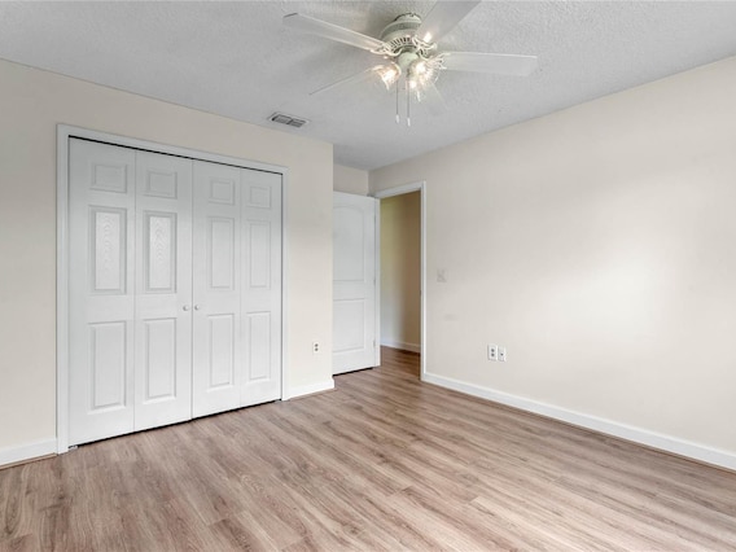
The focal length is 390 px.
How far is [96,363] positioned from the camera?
282 centimetres

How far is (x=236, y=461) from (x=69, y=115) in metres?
2.57

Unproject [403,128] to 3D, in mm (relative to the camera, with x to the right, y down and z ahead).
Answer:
(332, -1349, 3547)

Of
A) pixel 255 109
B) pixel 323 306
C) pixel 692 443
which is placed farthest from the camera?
pixel 323 306

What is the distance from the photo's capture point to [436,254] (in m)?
4.18

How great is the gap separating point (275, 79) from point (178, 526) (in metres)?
2.68

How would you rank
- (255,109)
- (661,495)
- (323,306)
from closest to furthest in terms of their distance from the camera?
1. (661,495)
2. (255,109)
3. (323,306)

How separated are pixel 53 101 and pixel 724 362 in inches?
183

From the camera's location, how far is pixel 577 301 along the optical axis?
3.02m

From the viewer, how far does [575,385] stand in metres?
3.02

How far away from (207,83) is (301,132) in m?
1.08

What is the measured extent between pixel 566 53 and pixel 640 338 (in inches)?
77.3

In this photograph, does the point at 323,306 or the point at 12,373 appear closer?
the point at 12,373

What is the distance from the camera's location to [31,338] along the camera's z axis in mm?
2588

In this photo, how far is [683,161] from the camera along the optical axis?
97.7 inches

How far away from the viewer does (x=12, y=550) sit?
176 centimetres

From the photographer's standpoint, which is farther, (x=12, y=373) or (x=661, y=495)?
(x=12, y=373)

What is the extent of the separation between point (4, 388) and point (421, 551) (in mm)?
2668

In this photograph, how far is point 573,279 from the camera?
3.04 meters

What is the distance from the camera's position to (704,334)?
7.85 feet

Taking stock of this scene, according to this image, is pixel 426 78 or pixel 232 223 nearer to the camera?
pixel 426 78

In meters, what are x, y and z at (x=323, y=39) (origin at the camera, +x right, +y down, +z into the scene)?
(-0.25, -1.33, 2.20)

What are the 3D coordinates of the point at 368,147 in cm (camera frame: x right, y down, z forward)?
(1, -136, 410)
